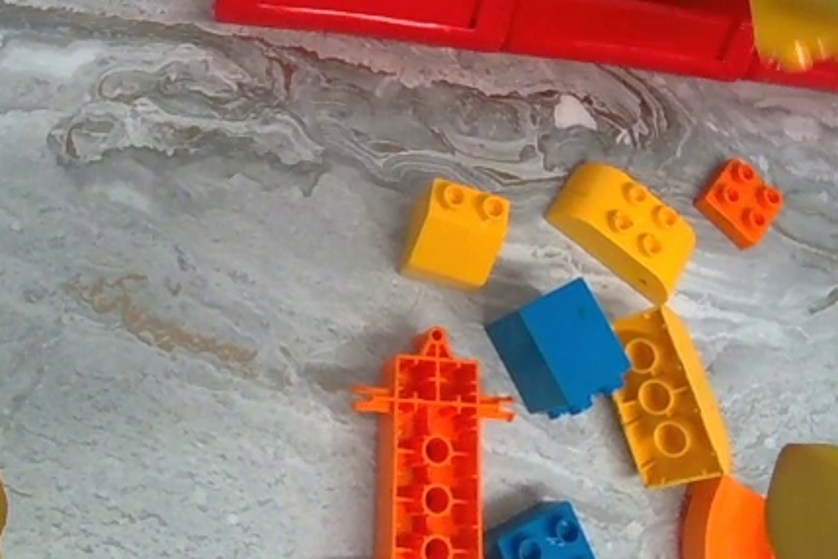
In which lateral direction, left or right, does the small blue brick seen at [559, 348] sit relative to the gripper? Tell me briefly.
Right, I think.
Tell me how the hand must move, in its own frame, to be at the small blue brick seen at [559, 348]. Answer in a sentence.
Measured from the fingertips in the gripper's own frame, the small blue brick seen at [559, 348] lies 65 mm to the right, 95 mm down and 160 mm forward.
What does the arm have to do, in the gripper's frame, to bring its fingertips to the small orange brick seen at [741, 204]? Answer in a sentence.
Go 167 mm to the right, 80 mm down and 251 mm forward.
